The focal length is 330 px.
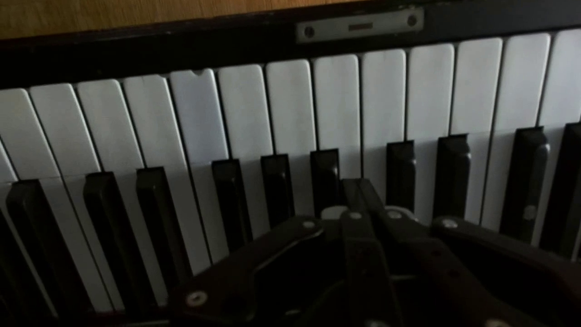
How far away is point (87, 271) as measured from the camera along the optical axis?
208mm

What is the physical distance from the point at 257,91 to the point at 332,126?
0.043 metres

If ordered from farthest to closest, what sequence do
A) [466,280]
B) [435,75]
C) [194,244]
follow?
[194,244]
[435,75]
[466,280]

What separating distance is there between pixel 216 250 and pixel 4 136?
12.7 centimetres

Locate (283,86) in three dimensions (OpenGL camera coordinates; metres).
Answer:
(-0.004, 0.039, -0.168)

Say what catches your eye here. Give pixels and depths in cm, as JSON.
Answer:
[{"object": "notched white key", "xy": [197, 113], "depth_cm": 17.2}, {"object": "dark rail", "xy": [181, 52], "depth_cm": 17.9}]

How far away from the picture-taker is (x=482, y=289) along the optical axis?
0.080 meters

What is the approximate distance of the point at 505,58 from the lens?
6.55 inches

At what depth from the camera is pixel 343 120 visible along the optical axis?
0.576 ft

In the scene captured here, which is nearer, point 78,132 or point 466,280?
point 466,280

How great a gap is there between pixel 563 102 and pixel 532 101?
0.055ft

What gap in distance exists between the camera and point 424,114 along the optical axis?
0.176 metres

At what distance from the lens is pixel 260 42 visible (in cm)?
17.9

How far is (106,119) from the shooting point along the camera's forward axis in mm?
172

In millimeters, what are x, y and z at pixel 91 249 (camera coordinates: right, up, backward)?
(-122, -51, -202)

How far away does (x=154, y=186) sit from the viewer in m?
0.177

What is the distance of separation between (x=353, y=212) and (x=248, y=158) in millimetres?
74

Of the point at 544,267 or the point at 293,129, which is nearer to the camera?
the point at 544,267
